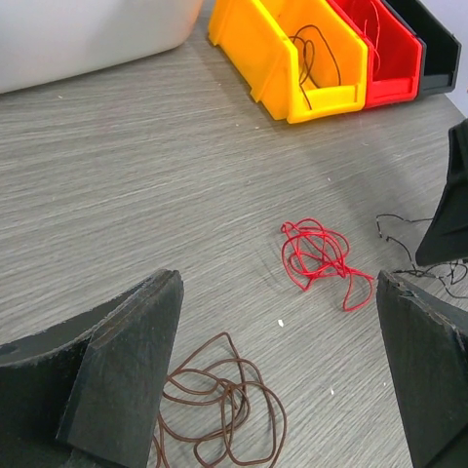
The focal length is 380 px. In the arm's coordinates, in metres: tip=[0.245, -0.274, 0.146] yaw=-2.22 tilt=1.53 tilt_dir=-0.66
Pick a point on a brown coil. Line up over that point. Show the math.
Brown coil: pixel (231, 392)
Where the gripper would land: (199, 374)
Offset right in the picture ≈ 0.022 m
Offset up in the picture ≈ -0.009 m
Picture right, in the arm's axes = (cos(yaw), sin(yaw)) = (cos(-2.22), sin(-2.22)) = (-0.605, -0.797)
Picture up, in the arm's axes = (-sin(yaw), cos(yaw)) = (0.797, -0.605)
Move = offset right × picture right + offset up × picture up = 0.022 × (-0.605, -0.797) + (-0.009) × (0.797, -0.605) = (-0.020, -0.012) m
New position = tip + move = (0.245, -0.274) + (-0.020, -0.012) = (0.225, -0.286) m
Distance to move = √((-0.020)² + (-0.012)²) = 0.023 m
Lined up before moving (within 0.02 m)? 0.023 ≥ 0.02, so no
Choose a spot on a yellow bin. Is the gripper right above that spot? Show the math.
Yellow bin: pixel (304, 46)
Where the gripper would land: (199, 374)
Offset right in the picture ≈ 0.063 m
Offset up in the picture ≈ 0.380 m
Picture right, in the arm's axes = (cos(yaw), sin(yaw)) = (cos(-2.22), sin(-2.22)) = (-0.605, -0.797)
Picture up, in the arm's axes = (-sin(yaw), cos(yaw)) = (0.797, -0.605)
Move = offset right × picture right + offset up × picture up = 0.063 × (-0.605, -0.797) + 0.380 × (0.797, -0.605) = (0.265, -0.280) m
New position = tip + move = (0.245, -0.274) + (0.265, -0.280) = (0.510, -0.554) m
Distance to move = √(0.265² + (-0.280)²) = 0.386 m
Lined up (within 0.02 m)? 0.386 ≥ 0.02, so no
